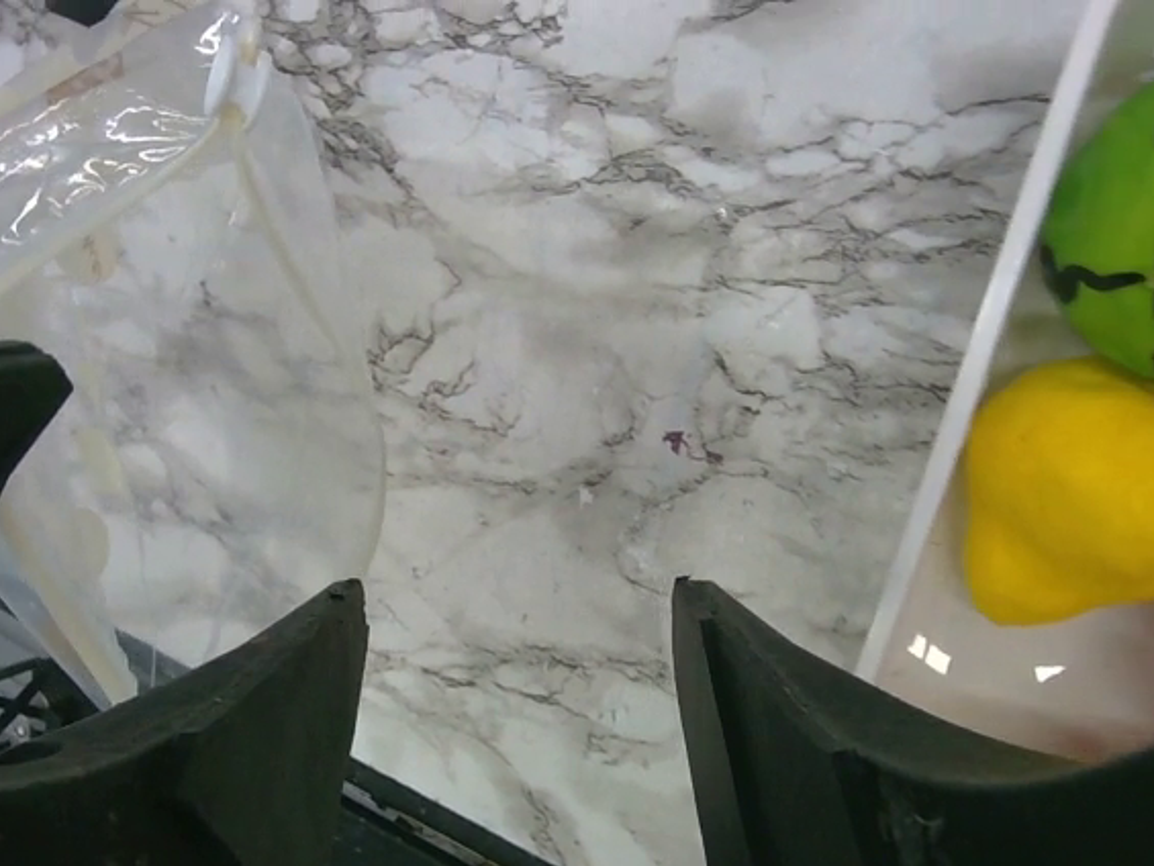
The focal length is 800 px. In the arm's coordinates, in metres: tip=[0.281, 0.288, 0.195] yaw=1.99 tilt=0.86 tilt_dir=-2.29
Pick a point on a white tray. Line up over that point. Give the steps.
White tray: at (1085, 689)
Going straight down, the gripper lands at: (745, 498)
Offset right in the picture ≈ 0.115 m
Offset up in the picture ≈ -0.060 m
Picture right, in the arm's axes = (cos(yaw), sin(yaw)) = (cos(1.99), sin(1.99)) = (-0.407, 0.913)
Picture up, in the arm's axes = (-sin(yaw), cos(yaw)) = (-0.913, -0.407)
Move = offset right * picture right + offset up * picture up = 0.115 * (-0.407, 0.913) + (-0.060) * (-0.913, -0.407) = (0.008, 0.129) m
Target = tip + move = (0.281, 0.288) + (0.008, 0.129) = (0.289, 0.417) m
Distance to move = sqrt(0.008^2 + 0.129^2) = 0.129 m
Lined up before moving (within 0.02 m)? 0.129 >= 0.02, so no
